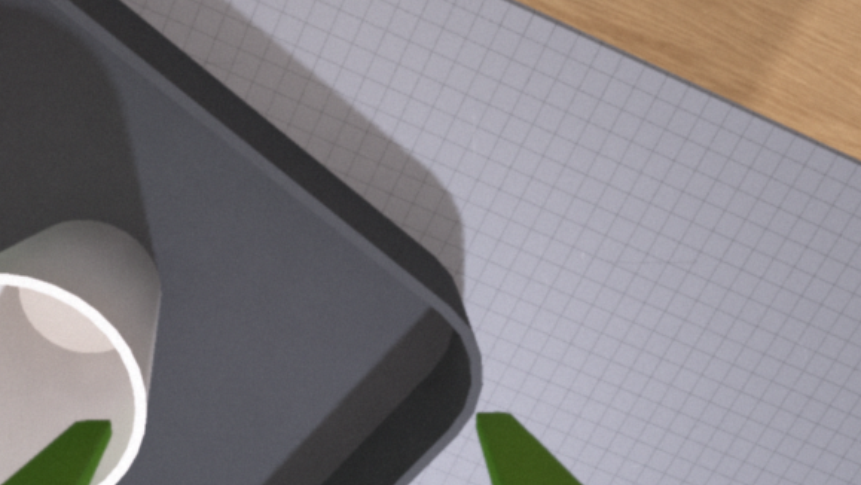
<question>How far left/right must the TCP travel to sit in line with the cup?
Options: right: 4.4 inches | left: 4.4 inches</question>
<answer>left: 4.4 inches</answer>
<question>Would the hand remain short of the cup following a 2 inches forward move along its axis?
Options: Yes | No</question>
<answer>Yes</answer>
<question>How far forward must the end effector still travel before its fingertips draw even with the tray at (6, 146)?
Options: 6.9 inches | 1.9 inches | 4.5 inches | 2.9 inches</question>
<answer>6.9 inches</answer>
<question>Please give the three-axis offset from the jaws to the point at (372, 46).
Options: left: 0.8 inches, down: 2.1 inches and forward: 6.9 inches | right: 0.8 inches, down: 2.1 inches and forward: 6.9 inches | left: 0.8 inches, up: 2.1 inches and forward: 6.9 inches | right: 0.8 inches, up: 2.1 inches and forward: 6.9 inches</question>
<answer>right: 0.8 inches, up: 2.1 inches and forward: 6.9 inches</answer>
